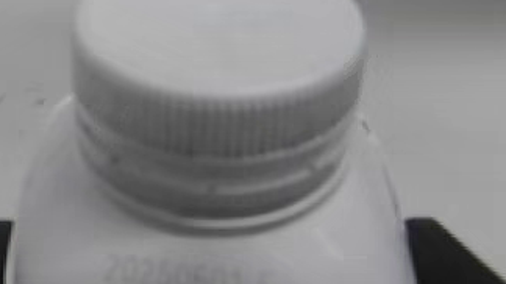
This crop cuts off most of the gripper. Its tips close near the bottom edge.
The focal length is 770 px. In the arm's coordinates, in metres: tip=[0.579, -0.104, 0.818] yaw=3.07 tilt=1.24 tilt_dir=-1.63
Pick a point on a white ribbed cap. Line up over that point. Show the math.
White ribbed cap: at (219, 60)
Where the gripper would land: (211, 280)
Gap right in the picture ≈ 0.002 m
Gap up in the picture ≈ 0.002 m
Picture right, in the arm's axes = (cos(yaw), sin(yaw)) = (cos(3.07), sin(3.07)) = (-0.997, 0.072)
Picture up, in the arm's axes = (-sin(yaw), cos(yaw)) = (-0.072, -0.997)
Move = gap right × picture right + gap up × picture up = 0.002 × (-0.997, 0.072) + 0.002 × (-0.072, -0.997) = (-0.002, -0.002) m
New position = tip + move = (0.579, -0.104) + (-0.002, -0.002) = (0.577, -0.106) m
Distance to move = √((-0.002)² + (-0.002)²) = 0.003 m
Lined up to begin with (within 0.02 m)? 0.003 < 0.02, so yes
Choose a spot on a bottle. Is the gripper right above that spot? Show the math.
Bottle: at (213, 283)
Where the gripper would land: (211, 280)
Gap right in the picture ≈ 0.001 m
Gap up in the picture ≈ -0.014 m
Picture right, in the arm's axes = (cos(yaw), sin(yaw)) = (cos(3.07), sin(3.07)) = (-0.997, 0.072)
Picture up, in the arm's axes = (-sin(yaw), cos(yaw)) = (-0.072, -0.997)
Move = gap right × picture right + gap up × picture up = 0.001 × (-0.997, 0.072) + (-0.014) × (-0.072, -0.997) = (0.000, 0.014) m
New position = tip + move = (0.579, -0.104) + (0.000, 0.014) = (0.579, -0.090) m
Distance to move = √(0.000² + 0.014²) = 0.014 m
Lined up (within 0.02 m)? 0.014 < 0.02, so yes
